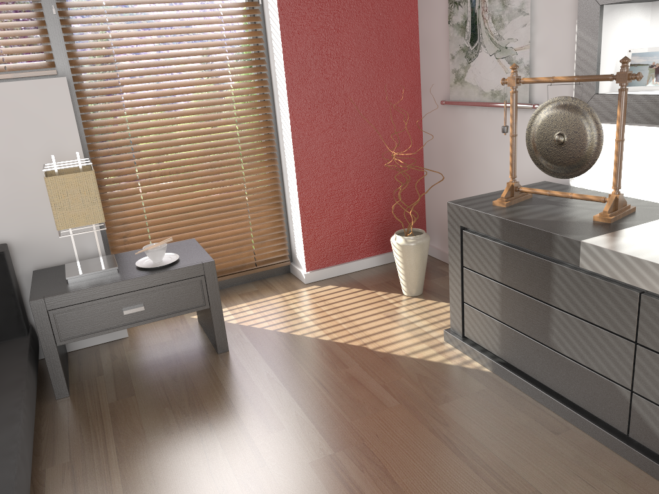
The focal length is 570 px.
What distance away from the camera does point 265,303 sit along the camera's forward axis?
9.75ft

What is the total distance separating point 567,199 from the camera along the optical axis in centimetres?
210

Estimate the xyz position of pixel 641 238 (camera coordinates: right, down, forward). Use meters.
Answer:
(0.89, -0.02, 1.62)

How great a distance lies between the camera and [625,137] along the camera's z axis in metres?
2.09

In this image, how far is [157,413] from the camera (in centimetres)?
208

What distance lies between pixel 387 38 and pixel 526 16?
2.79 ft

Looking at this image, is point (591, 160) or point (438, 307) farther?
point (438, 307)

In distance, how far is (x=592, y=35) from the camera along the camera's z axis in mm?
2104

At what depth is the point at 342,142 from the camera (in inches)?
121

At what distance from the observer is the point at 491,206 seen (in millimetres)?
2096

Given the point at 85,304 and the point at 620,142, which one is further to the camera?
the point at 85,304

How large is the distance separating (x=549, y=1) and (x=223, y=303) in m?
2.06

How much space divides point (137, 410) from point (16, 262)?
906mm

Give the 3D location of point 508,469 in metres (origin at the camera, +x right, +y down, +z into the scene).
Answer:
(0.52, 0.64, 1.65)

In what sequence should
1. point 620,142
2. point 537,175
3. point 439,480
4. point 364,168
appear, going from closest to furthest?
point 439,480 < point 620,142 < point 537,175 < point 364,168

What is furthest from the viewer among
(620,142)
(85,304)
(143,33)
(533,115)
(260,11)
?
(260,11)

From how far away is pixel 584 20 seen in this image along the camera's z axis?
212cm

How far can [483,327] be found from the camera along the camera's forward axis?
2178mm

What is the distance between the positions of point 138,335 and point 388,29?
202 centimetres

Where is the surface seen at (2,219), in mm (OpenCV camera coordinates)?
(-1374, -118, 2400)

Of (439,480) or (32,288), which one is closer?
(439,480)

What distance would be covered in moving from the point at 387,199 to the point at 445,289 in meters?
0.66

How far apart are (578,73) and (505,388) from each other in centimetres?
123
